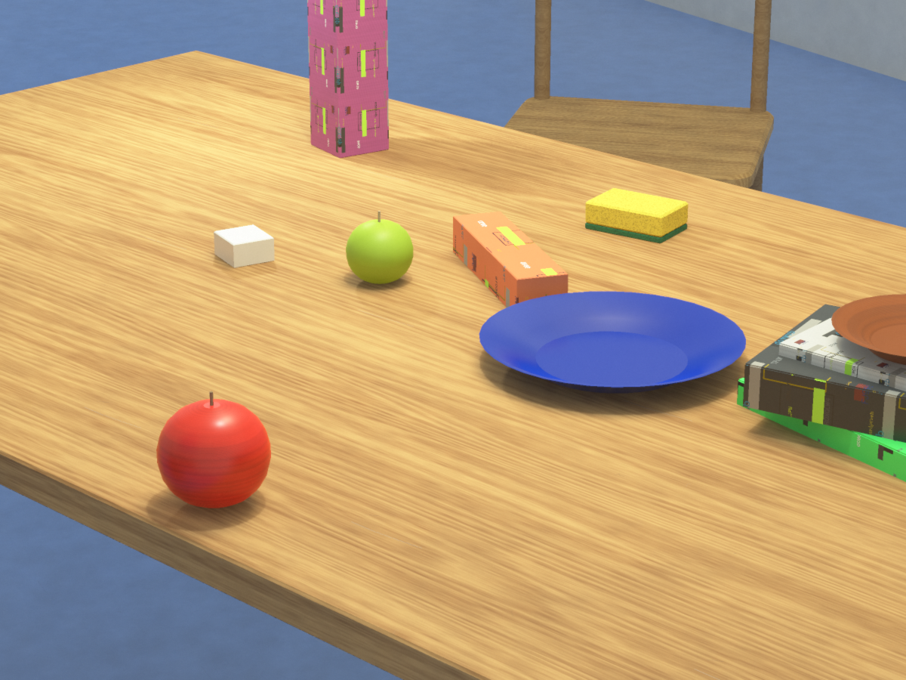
The distance between the lens and the block at <244, 246> is 206 centimeters.
The box at <506, 258> lies at roughly 197 centimeters from the camera.
From the viewpoint of this photo, the point at <767, 387> is 168 centimeters away.
Of the plate at <612, 340> and the point at <93, 195>, the one sitting further away is the point at <93, 195>.
The distance from the camera to the sponge at <636, 215> comes out to 213 centimeters.
The scene depth at the point at <492, 351> is 180 centimeters.
